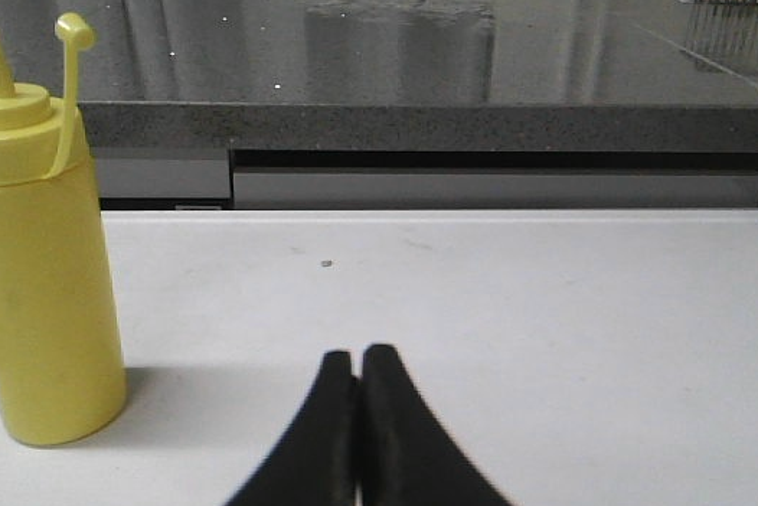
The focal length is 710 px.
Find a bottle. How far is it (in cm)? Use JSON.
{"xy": [12, 153], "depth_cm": 29.1}
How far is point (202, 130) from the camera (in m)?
0.566
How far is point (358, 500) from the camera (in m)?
0.096
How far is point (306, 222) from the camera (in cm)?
58.5
